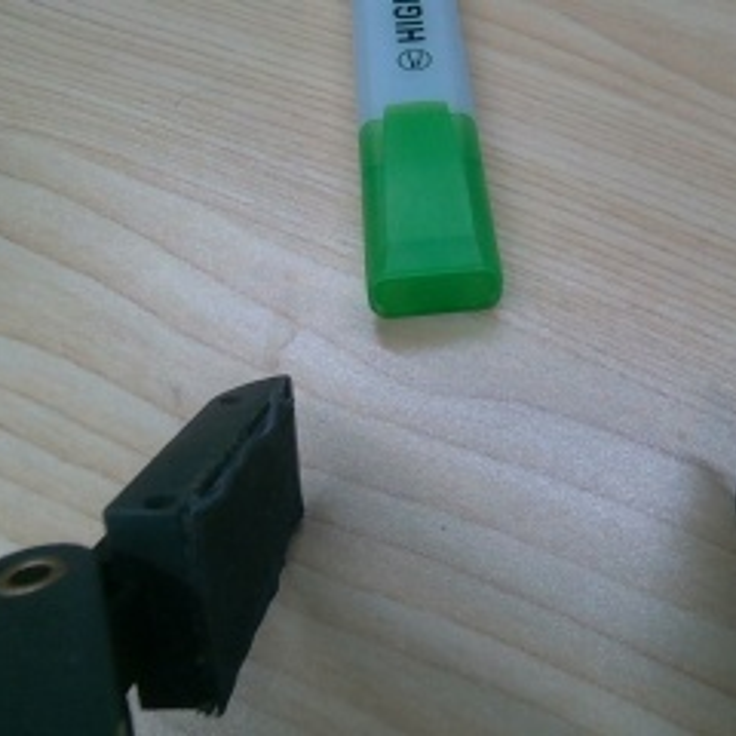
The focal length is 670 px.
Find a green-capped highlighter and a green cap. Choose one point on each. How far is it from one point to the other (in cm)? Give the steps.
Green-capped highlighter: pixel (433, 268), depth ~ 11.6 cm
Green cap: pixel (427, 225), depth ~ 11.9 cm
Gap across the image ~ 0.8 cm
Depth gap = 11.9 - 11.6 = 0.3 cm
Straight-line distance = sqrt(gap across the image**2 + depth gap**2) = sqrt(0.8**2 + 0.3**2) = 0.9 cm
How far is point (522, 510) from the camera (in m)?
0.109
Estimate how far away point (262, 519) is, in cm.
7.6
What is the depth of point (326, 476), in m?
0.112
